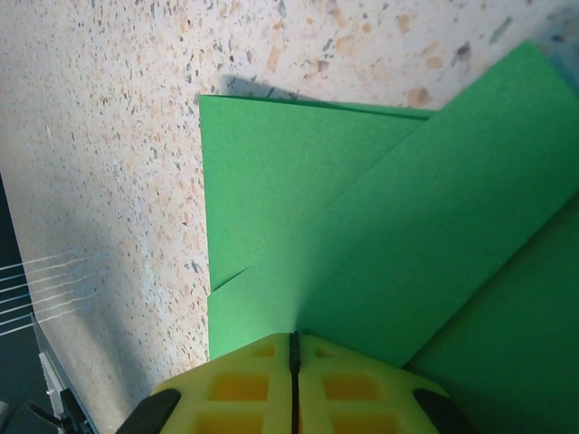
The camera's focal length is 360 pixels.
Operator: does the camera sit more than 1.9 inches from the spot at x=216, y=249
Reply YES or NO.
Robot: YES
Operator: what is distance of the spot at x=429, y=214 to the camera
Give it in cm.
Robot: 6.2 centimeters
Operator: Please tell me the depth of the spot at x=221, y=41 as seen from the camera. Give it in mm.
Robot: 92 millimeters
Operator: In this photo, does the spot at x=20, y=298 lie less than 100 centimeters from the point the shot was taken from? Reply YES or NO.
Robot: YES
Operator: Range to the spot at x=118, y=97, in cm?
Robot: 14.7 centimeters
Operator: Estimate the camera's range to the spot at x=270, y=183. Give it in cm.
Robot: 8.7 centimeters
